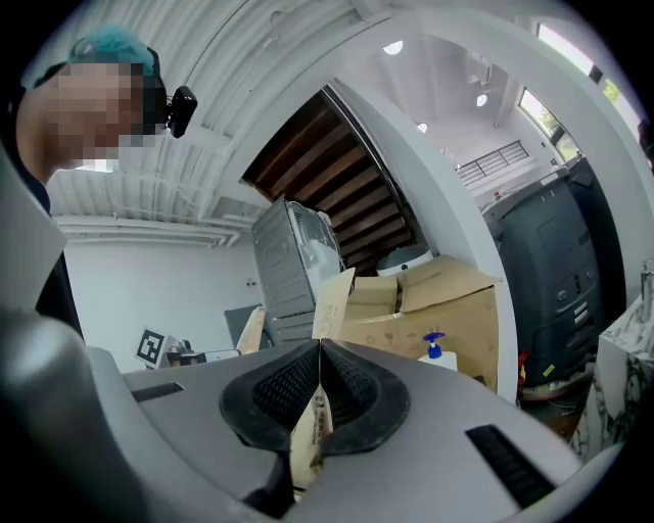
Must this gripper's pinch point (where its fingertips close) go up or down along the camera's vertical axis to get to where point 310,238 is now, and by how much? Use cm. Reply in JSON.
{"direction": "up", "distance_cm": 22.1}

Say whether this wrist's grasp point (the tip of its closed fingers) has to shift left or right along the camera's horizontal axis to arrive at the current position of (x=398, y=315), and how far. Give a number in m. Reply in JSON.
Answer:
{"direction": "right", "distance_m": 0.195}

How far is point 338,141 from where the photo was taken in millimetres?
1283

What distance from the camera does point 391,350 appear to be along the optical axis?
1.281 feet

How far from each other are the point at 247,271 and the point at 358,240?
1991 millimetres

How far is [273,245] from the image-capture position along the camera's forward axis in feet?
3.642

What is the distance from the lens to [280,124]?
104.3 cm

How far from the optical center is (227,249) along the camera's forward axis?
2459mm

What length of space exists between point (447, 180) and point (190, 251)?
2.965 meters

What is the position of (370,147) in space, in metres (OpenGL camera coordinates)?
(0.461, 1.189, -1.364)

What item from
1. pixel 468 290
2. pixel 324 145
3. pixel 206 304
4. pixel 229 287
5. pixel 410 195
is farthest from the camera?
pixel 229 287

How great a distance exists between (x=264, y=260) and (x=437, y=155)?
1.250m

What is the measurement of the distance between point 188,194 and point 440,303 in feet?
8.375

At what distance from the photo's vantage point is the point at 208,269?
2092 mm

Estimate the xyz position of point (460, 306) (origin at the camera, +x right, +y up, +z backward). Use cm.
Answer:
(30.7, -10.3, -28.2)

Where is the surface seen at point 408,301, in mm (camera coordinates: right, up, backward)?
(239, -117, -413)

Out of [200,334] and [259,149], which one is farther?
[200,334]

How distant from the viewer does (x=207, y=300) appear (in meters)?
1.903

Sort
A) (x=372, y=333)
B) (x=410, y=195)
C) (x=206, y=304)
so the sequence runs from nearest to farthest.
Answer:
(x=372, y=333)
(x=410, y=195)
(x=206, y=304)

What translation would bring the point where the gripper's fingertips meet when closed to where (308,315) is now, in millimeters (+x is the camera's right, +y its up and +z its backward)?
(-105, -280, -827)

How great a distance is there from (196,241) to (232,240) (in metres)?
0.569

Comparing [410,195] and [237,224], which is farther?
[237,224]

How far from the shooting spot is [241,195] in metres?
1.664

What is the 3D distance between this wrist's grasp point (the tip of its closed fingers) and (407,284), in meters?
0.596

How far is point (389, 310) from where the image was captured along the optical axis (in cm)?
60.6

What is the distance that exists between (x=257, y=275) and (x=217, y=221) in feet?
4.064

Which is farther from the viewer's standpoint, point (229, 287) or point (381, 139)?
point (229, 287)
